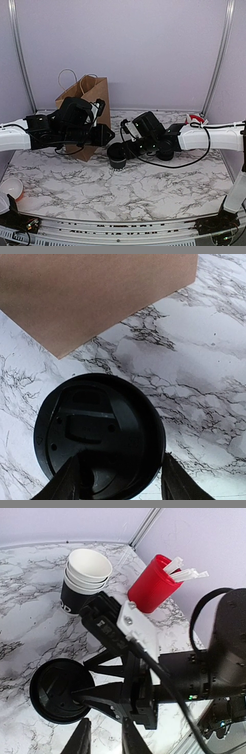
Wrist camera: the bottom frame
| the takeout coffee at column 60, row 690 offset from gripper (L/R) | Left: 6 centimetres |
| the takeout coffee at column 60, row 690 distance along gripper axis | 9 centimetres |
